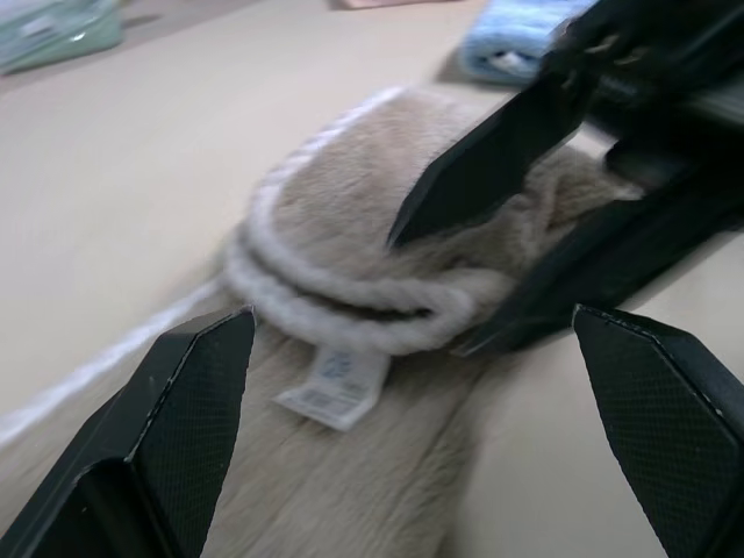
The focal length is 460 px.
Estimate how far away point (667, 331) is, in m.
0.074
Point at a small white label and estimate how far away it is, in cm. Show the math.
Location: (342, 388)
Edges: (317, 420), (346, 353)
Apparent span = sqrt((346 - 317)**2 + (420 - 353)**2) = 73 px
Physical span ~ 2.2 cm
Distance = focal length * physical span / apparent span = 460 * 2.2 / 73 = 13.9 cm
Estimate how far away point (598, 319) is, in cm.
9.4
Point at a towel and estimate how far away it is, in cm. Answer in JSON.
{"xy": [505, 45], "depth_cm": 30.3}
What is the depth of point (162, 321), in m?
0.161
